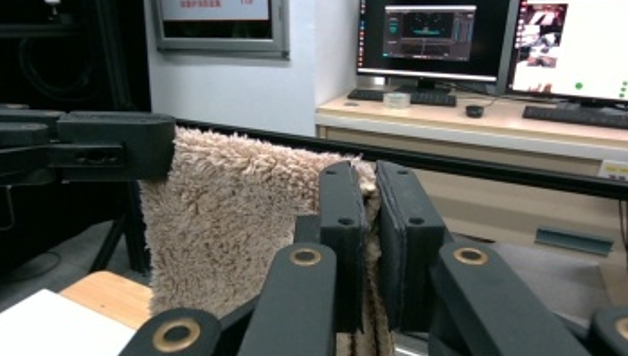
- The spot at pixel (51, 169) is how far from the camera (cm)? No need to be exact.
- 14 cm
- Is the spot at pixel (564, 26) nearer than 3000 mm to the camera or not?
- yes
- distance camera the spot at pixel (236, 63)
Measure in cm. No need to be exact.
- 153 cm
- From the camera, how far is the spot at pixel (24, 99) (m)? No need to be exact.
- 1.38 m
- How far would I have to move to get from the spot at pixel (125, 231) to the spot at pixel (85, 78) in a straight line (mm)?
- 632 mm
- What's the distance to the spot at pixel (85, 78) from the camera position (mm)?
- 1486 mm
